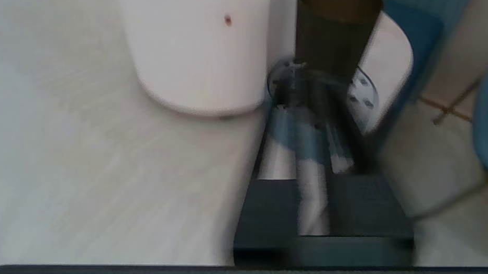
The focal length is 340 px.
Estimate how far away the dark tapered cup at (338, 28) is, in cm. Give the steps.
True size ≈ 6.8 cm
Endpoints: (296, 10), (368, 42)
Apparent size = √((368 − 296)² + (42 − 10)²) = 79 px
Distance from the camera = focal length × true size / apparent size = 340 × 6.8 / 79 = 29.3 cm
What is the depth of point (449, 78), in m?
1.375
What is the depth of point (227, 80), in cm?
35.0
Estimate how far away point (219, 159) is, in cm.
35.3
